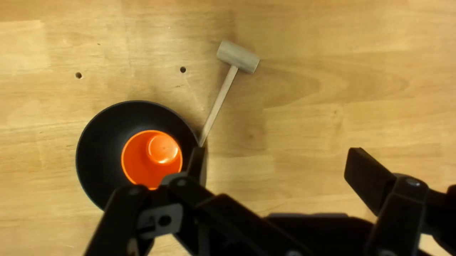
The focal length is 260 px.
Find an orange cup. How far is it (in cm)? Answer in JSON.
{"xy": [151, 161], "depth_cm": 42.6}
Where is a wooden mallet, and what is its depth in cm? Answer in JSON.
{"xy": [243, 59], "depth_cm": 38.1}
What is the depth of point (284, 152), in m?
0.433
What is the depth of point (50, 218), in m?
0.432
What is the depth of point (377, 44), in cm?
41.4
